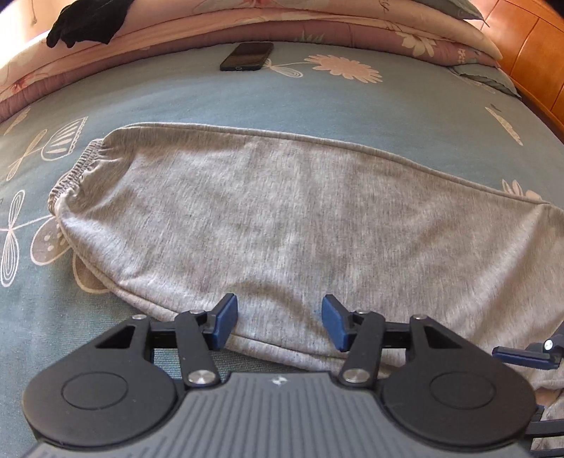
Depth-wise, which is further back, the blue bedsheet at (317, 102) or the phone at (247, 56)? phone
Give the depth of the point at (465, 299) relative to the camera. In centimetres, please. 17.2
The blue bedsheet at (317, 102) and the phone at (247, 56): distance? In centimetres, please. 22.0
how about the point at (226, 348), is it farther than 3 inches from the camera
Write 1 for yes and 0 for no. 1
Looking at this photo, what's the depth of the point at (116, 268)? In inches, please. 6.4
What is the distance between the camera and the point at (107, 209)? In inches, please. 7.5
